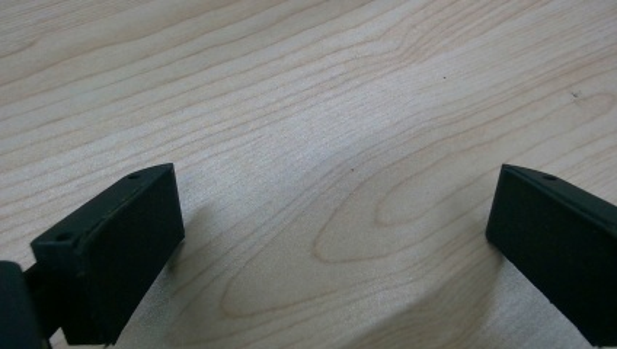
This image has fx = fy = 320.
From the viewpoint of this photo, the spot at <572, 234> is 6.7 centimeters away.
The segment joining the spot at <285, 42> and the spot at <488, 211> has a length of 11.5 centimeters.
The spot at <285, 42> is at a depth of 15.1 centimeters.
